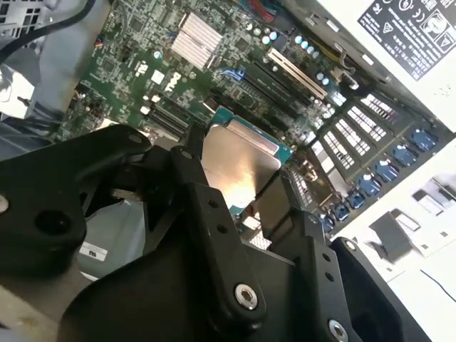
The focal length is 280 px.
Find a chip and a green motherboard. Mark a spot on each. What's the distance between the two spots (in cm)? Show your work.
Chip: pixel (243, 44), depth ~ 31.7 cm
Green motherboard: pixel (157, 80), depth ~ 33.8 cm
Difference in the image plane ~ 10.7 cm
Depth difference = 33.8 - 31.7 = 2.1 cm
Straight-line distance = sqrt(difference in the image plane**2 + depth difference**2) = sqrt(10.7**2 + 2.1**2) = 10.9 cm
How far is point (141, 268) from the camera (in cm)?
6.7
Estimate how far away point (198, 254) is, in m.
0.073
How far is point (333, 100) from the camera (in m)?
0.350
